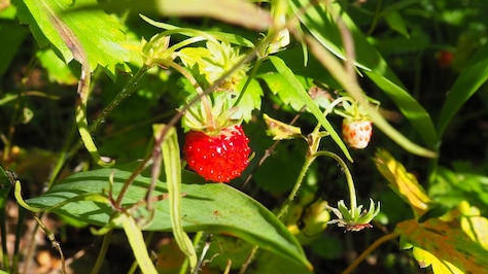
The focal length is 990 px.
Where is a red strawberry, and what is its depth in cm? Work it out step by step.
Pixel: (217, 153)
Opposite edges: (183, 153), (249, 152)
Span in the image = √((249 - 183)² + (153 - 152)²) = 66 px
True span ≈ 1.3 cm
Depth = focal length × true span / span in the image = 990 × 1.3 / 66 = 19.5 cm
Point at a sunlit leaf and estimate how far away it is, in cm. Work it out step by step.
Pixel: (196, 207)
Opposite edges: (29, 199), (301, 246)
Span in the image = √((301 - 29)² + (246 - 199)²) = 276 px
True span ≈ 5.1 cm
Depth = focal length × true span / span in the image = 990 × 5.1 / 276 = 18.3 cm
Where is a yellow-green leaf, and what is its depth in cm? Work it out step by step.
Pixel: (175, 190)
Opposite edges: (164, 125), (192, 267)
Span in the image = √((192 - 164)² + (267 - 125)²) = 145 px
True span ≈ 2.4 cm
Depth = focal length × true span / span in the image = 990 × 2.4 / 145 = 16.4 cm
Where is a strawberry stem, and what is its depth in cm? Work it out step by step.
Pixel: (196, 86)
Opposite edges: (167, 59), (214, 128)
Span in the image = √((214 - 167)² + (128 - 59)²) = 83 px
True span ≈ 1.5 cm
Depth = focal length × true span / span in the image = 990 × 1.5 / 83 = 17.9 cm
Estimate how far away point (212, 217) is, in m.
0.181
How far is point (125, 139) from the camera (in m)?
0.288
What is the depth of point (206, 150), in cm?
18.9
